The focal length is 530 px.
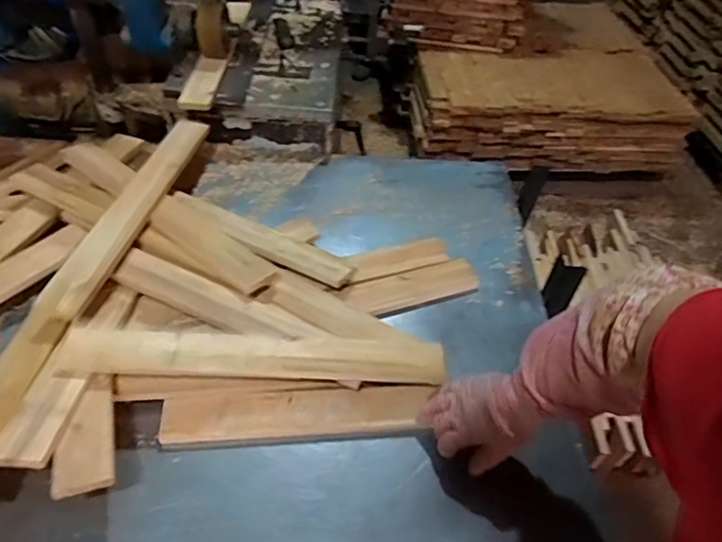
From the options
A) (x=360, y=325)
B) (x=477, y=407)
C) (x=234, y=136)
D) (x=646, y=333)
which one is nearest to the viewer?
(x=646, y=333)

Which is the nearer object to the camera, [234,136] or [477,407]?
[477,407]

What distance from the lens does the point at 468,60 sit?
1.89 metres

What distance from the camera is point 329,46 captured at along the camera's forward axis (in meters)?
1.23

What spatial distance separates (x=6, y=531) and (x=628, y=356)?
67.1 cm

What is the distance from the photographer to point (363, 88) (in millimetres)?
2321

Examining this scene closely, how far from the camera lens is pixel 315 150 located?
111.1cm

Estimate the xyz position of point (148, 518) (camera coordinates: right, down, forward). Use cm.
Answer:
(-24.8, 28.9, 62.3)

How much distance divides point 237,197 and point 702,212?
166.7 cm

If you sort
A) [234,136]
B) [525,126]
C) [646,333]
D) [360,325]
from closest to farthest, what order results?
[646,333]
[360,325]
[234,136]
[525,126]

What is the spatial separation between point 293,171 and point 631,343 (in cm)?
77.6

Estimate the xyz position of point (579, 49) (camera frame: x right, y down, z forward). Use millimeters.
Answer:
(768, -781, 1881)

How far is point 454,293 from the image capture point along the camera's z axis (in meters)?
0.87

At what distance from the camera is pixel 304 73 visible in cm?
113.7

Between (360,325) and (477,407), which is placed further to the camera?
(360,325)

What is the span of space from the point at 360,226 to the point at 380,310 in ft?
0.62

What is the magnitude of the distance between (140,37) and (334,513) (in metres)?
0.91

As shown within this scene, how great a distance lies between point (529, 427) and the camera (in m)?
0.61

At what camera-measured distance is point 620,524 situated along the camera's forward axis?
2.081ft

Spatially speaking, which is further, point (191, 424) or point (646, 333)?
point (191, 424)

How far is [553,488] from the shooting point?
0.67 metres

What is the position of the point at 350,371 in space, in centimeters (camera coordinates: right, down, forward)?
(-1.4, 13.2, 70.7)

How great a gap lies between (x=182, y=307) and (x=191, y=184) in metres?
0.35
